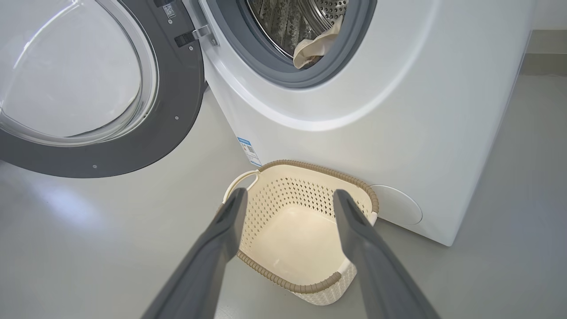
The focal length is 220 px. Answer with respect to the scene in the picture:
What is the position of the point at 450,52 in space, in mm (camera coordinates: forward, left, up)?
(191, -152, 98)

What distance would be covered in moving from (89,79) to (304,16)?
49.6cm

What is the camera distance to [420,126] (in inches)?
10.03

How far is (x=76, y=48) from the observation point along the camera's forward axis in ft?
1.152

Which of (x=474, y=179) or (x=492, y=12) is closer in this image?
(x=492, y=12)

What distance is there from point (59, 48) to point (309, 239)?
1.878 ft

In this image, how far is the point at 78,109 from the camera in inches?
15.23

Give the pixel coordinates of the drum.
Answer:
[287, 22]

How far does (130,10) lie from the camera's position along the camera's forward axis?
1.173 feet

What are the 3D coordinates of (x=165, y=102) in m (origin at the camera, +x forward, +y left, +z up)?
(0.449, 0.243, 0.120)

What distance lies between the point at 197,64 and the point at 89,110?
21.9 centimetres

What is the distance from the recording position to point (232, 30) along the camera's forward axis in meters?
0.410

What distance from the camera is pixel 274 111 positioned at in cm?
46.9

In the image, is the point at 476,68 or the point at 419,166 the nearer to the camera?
the point at 476,68

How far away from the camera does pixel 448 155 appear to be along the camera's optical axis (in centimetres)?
25.4

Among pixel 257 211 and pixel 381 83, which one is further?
pixel 257 211

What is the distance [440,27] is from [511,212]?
0.392 metres

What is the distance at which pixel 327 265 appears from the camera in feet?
1.366
